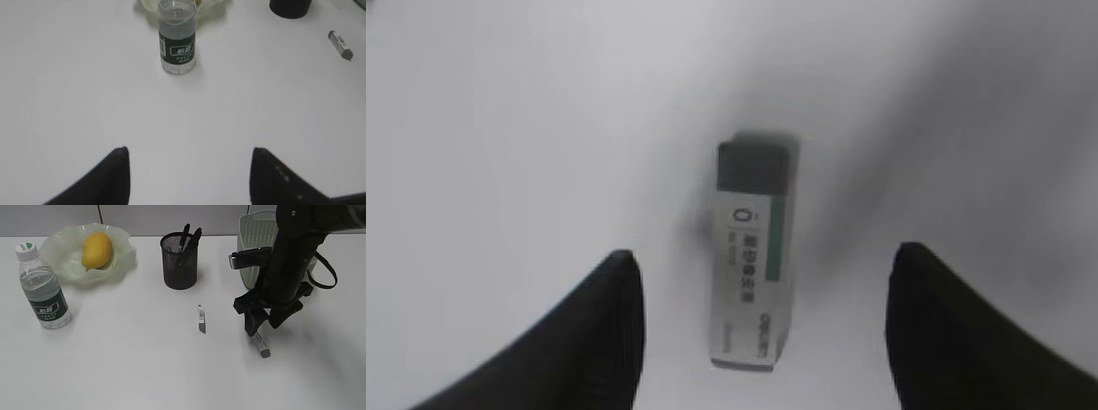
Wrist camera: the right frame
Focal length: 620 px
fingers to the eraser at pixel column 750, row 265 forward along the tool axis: 0.014 metres
